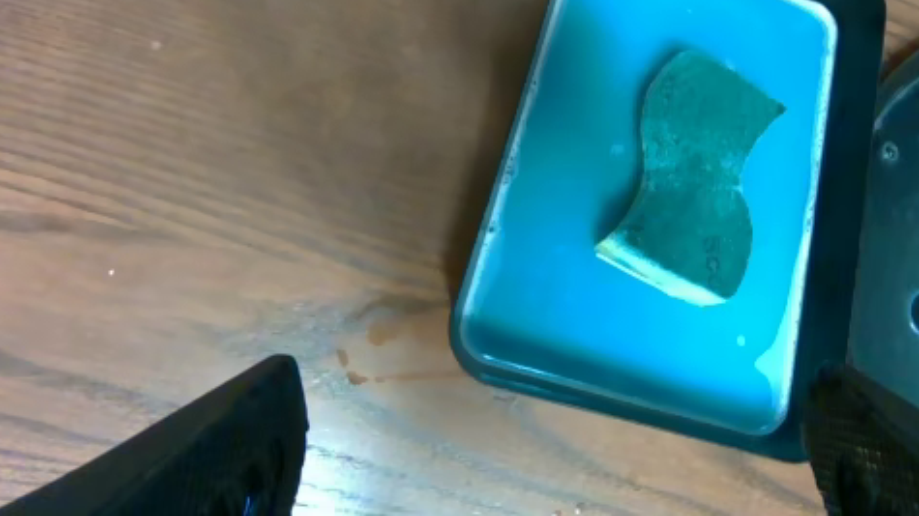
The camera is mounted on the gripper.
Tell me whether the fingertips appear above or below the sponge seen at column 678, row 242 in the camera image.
below
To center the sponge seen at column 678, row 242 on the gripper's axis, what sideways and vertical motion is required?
right by 5.9 cm; down by 9.1 cm
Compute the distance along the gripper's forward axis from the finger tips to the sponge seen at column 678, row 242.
18.3 cm
